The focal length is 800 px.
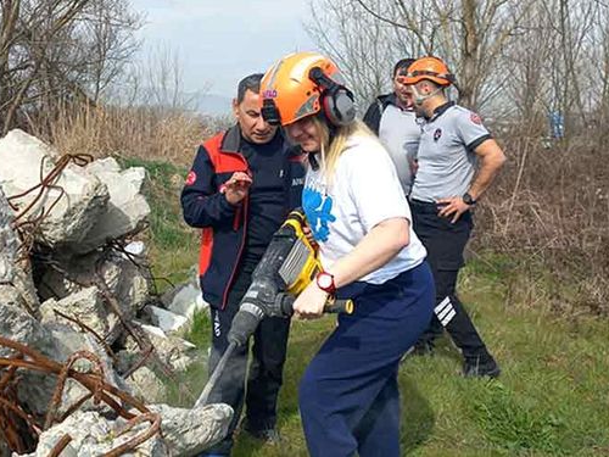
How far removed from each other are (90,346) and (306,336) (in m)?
2.77

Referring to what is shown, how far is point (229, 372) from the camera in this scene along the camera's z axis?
371cm

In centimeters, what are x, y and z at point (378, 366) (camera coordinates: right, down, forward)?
(27, 51, 297)

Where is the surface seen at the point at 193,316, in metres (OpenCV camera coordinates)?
(-0.80, 0.63, 5.70)

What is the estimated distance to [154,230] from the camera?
31.1 feet

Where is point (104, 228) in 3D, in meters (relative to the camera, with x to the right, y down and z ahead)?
(-1.21, 0.00, 4.80)

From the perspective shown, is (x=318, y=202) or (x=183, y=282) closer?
(x=318, y=202)

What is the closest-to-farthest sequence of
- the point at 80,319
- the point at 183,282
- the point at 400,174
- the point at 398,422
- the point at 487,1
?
the point at 398,422 → the point at 80,319 → the point at 400,174 → the point at 183,282 → the point at 487,1

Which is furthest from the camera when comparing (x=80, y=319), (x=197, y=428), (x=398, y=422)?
(x=80, y=319)

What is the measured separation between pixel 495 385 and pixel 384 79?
10.9m

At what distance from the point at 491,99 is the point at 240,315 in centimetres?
1082

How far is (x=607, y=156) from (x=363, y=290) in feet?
23.8

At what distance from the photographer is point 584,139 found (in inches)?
420

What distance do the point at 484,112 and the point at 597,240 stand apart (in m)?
6.10

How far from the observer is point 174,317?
5.64 meters

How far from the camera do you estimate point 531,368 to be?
5.22 metres

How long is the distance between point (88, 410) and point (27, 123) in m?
13.2

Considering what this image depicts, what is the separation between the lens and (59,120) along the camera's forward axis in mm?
13649

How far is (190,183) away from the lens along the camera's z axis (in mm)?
3689

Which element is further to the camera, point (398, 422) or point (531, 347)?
point (531, 347)

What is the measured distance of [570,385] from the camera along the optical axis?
4.97m

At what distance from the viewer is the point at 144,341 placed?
479 cm

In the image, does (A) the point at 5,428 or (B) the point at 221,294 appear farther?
(B) the point at 221,294
